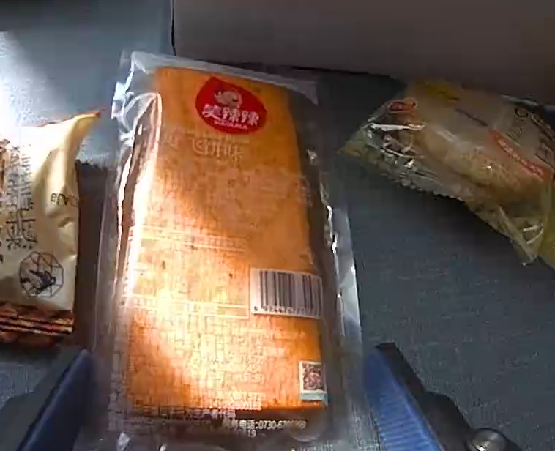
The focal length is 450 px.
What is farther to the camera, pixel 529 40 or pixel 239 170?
pixel 529 40

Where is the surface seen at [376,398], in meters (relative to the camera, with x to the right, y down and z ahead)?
(0.026, 0.044, 0.107)

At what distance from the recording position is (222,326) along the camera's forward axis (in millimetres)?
112

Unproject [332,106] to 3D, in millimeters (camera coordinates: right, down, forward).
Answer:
(24, -51, 189)

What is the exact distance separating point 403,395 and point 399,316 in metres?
0.050

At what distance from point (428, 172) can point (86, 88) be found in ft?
0.478

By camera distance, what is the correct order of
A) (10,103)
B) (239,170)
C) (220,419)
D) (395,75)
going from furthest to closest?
1. (395,75)
2. (10,103)
3. (239,170)
4. (220,419)

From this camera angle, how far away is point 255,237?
0.420 feet

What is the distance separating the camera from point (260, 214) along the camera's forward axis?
5.21 inches

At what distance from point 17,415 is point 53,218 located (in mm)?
66

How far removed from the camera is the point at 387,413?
0.325ft

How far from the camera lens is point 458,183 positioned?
0.497 feet

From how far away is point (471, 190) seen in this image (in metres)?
0.150

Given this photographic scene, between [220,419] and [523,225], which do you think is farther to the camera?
[523,225]

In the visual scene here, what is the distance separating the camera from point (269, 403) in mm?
103

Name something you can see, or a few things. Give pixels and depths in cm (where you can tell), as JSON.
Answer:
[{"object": "long orange snack pack", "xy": [218, 239], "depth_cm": 12.6}, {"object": "beige rice-cake packet", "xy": [13, 224], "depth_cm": 11.9}, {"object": "grey table", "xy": [460, 348], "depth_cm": 13.6}, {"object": "clear noodle-like pack", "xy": [460, 151]}]

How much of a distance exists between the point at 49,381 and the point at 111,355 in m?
0.024

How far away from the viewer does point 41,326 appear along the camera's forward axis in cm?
11.4
